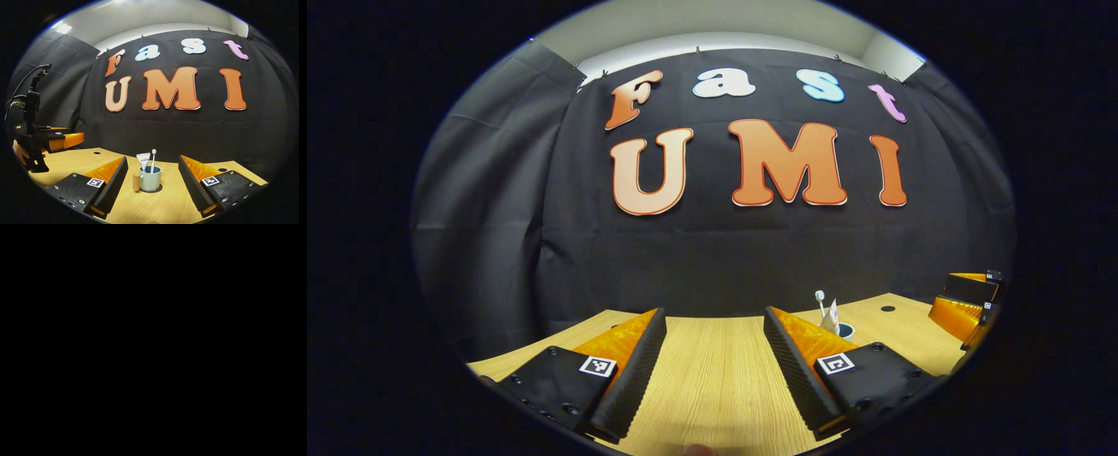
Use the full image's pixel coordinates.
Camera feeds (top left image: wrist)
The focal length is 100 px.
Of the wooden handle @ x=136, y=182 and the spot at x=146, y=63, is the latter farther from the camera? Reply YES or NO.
YES
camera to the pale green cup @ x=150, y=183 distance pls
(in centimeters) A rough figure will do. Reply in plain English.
From where the picture was taken, the pale green cup @ x=150, y=183 is about 24 centimeters away.
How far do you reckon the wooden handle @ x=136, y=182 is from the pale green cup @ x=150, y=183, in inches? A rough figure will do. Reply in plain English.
The segment joining the wooden handle @ x=136, y=182 and the pale green cup @ x=150, y=183 has a length of 2 inches.
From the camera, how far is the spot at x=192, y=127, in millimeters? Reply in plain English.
The depth of the spot at x=192, y=127 is 511 millimeters.
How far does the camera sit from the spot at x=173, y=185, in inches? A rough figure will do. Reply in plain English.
The z-distance from the camera to the spot at x=173, y=185 is 10 inches.
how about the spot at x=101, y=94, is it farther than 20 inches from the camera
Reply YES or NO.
YES
